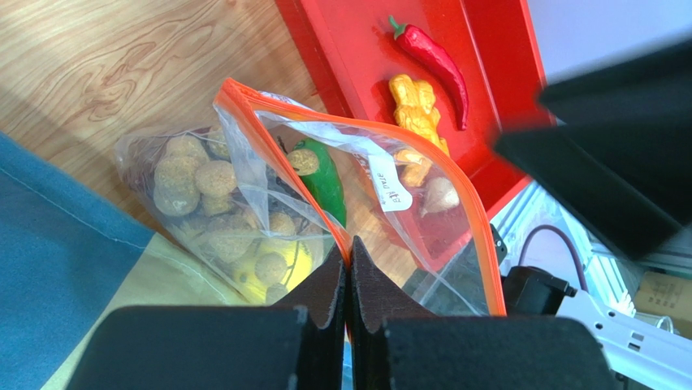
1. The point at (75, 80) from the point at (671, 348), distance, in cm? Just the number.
54.7
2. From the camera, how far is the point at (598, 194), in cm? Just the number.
14.2
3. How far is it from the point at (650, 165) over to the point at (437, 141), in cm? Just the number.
31.3
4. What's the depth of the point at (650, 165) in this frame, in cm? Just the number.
12.5
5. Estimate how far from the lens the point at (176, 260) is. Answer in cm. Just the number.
25.3
